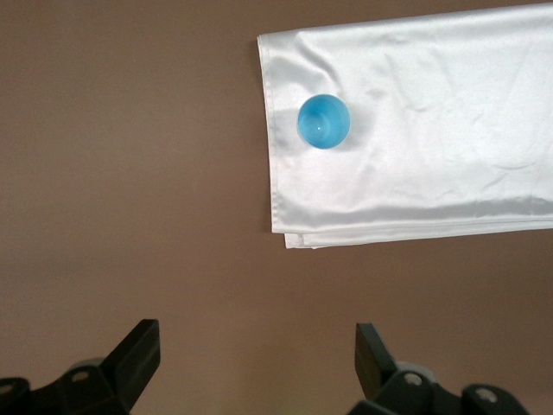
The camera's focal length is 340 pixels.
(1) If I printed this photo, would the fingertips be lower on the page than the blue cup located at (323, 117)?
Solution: Yes.
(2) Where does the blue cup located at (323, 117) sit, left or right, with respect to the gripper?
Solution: Right, I think.
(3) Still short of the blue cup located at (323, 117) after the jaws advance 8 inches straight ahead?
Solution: yes
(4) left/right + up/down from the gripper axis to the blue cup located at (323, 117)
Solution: Move 2.8 inches right and 6.4 inches up.
